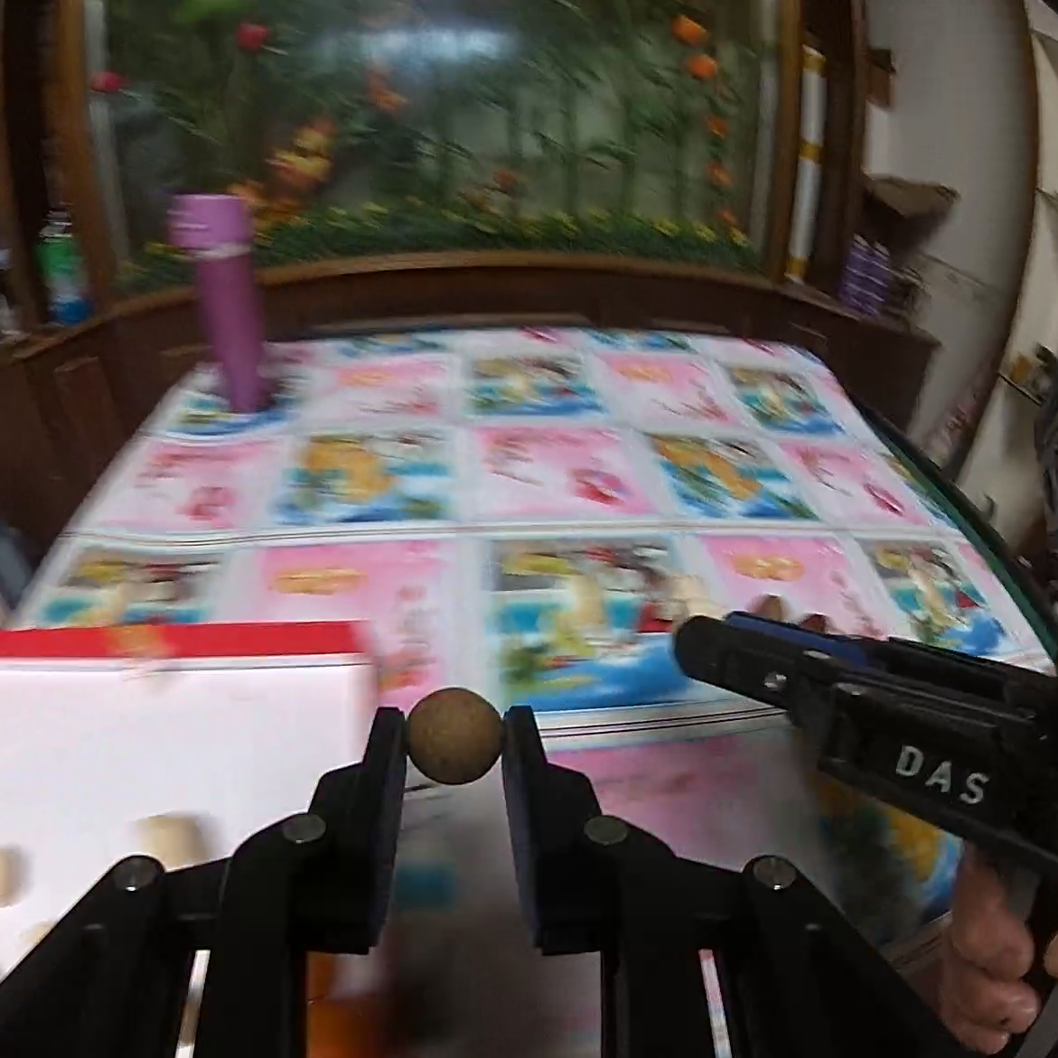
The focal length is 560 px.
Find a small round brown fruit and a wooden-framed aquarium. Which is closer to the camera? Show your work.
Small round brown fruit: at (455, 748), depth ≈ 10.7 cm
Wooden-framed aquarium: at (455, 126), depth ≈ 96.7 cm
Comparison: 10.7 < 96.7
Closer: small round brown fruit
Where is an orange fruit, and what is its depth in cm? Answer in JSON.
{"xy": [347, 1039], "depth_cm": 12.7}
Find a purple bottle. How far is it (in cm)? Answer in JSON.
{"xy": [225, 297], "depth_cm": 42.5}
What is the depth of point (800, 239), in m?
1.173
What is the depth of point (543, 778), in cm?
9.1
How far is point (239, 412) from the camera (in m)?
0.502
